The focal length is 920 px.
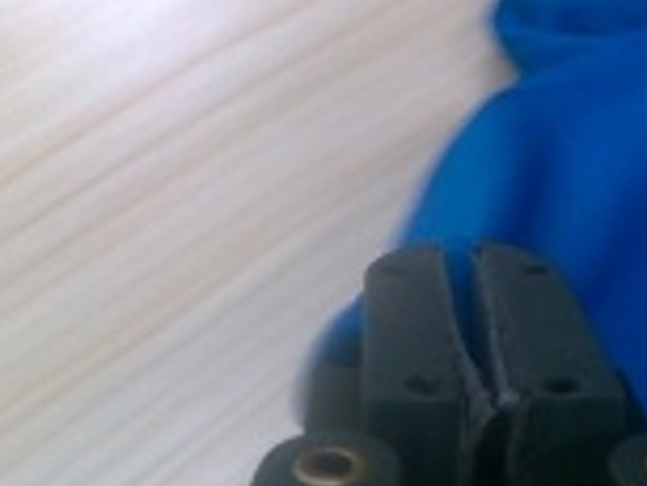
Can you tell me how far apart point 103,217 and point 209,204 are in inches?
0.94

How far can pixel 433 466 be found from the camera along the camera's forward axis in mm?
79

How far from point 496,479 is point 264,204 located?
0.131 meters

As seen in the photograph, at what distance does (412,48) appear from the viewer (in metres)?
0.226

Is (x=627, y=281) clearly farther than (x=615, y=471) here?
Yes

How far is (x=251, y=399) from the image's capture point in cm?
18.4

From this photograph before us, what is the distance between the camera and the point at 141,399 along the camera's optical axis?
0.186 metres

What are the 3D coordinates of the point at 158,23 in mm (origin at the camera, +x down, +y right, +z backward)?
(-56, -41, -236)

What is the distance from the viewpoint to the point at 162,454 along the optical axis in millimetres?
180

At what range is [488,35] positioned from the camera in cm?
22.6

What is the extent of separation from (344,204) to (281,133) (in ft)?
0.083

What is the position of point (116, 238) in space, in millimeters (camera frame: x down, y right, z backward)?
(-1, -45, -205)

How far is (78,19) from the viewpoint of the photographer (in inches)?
9.42

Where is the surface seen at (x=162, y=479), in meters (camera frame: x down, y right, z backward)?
(0.046, -0.031, -0.178)

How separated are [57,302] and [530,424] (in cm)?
14.3

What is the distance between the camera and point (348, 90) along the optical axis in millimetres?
221

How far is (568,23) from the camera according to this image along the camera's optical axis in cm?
21.9

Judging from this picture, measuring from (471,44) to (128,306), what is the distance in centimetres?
10.3

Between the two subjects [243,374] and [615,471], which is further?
[243,374]

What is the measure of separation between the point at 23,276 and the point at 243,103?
64 millimetres
